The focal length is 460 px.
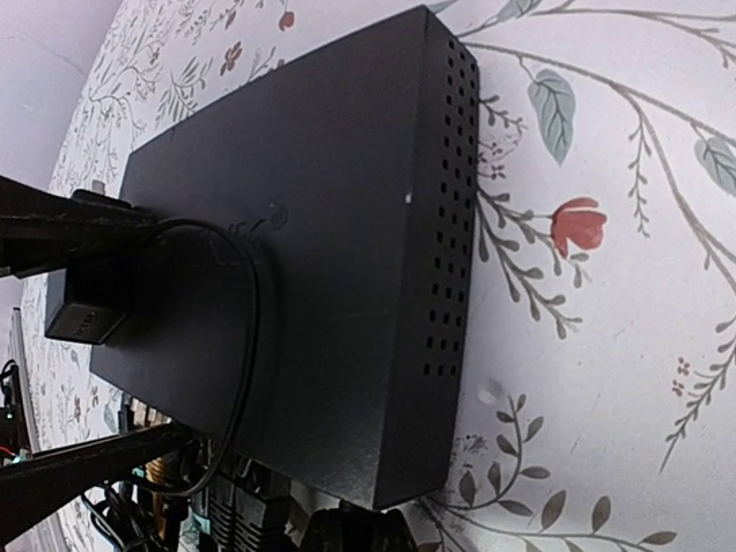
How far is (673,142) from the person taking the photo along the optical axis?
7.3 centimetres

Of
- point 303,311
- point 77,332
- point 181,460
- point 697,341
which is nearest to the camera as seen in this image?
point 697,341

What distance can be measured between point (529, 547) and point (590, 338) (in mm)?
43

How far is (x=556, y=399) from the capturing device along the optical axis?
8.1 centimetres

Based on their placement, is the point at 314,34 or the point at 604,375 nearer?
the point at 604,375

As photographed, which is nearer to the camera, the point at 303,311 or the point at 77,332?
the point at 303,311

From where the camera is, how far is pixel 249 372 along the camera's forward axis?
0.094m

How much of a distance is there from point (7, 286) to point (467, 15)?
2.344 feet

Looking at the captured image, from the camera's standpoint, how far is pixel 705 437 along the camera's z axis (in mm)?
62

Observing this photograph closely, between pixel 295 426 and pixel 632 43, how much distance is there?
4.18 inches

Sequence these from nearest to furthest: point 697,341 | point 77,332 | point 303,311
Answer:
point 697,341, point 303,311, point 77,332

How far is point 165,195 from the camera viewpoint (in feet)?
0.467

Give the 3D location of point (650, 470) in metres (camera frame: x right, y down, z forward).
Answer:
(0.051, 0.034, 0.067)

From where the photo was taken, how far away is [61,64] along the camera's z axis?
460 mm

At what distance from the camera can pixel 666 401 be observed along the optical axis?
0.068 m

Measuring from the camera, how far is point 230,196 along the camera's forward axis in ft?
0.373

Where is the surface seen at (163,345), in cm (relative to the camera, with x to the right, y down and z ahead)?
(-6.1, 2.0, 12.7)

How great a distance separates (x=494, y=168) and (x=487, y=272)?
0.023 metres

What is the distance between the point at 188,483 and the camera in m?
0.119

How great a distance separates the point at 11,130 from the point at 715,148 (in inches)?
26.50

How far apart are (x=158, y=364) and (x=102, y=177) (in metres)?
0.241

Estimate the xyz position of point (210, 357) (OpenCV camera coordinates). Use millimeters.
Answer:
(-40, 20, 110)

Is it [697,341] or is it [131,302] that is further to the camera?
[131,302]
